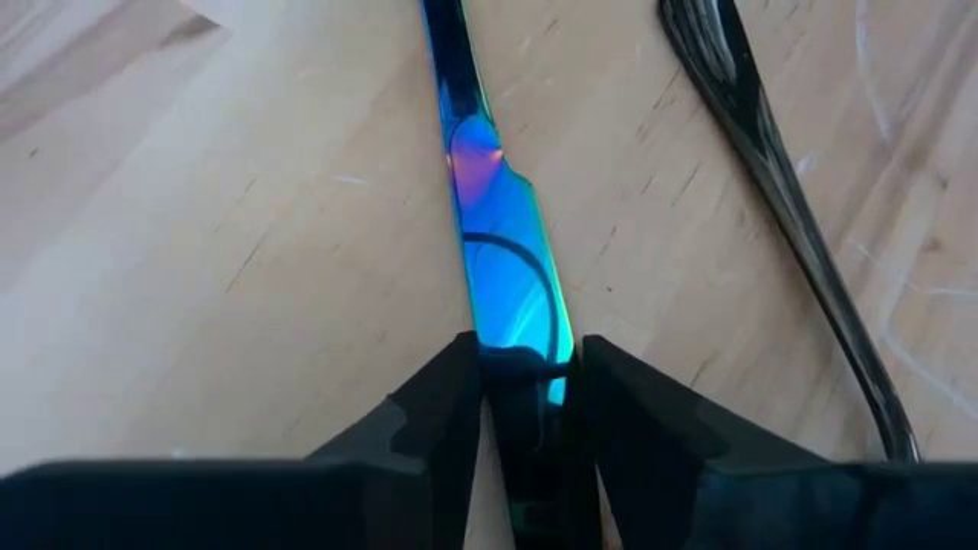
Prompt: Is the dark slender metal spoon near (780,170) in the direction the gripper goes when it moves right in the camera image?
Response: Yes.

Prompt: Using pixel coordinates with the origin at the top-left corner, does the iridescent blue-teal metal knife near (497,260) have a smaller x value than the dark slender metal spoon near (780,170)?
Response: Yes.

